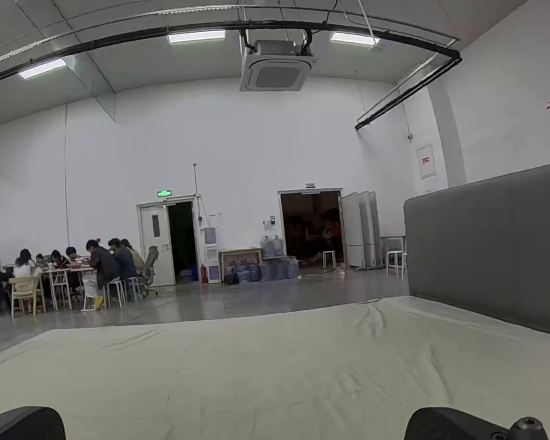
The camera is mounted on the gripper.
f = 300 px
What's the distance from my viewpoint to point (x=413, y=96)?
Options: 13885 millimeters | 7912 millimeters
7912 millimeters
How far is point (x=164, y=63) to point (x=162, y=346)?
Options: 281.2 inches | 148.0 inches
281.2 inches
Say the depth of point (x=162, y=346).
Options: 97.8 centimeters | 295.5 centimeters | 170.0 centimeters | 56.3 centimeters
97.8 centimeters
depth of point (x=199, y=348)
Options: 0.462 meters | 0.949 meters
0.949 meters
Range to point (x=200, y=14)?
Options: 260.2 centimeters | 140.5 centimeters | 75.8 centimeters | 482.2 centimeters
482.2 centimeters
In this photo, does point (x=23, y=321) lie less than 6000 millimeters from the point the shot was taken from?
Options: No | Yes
Yes
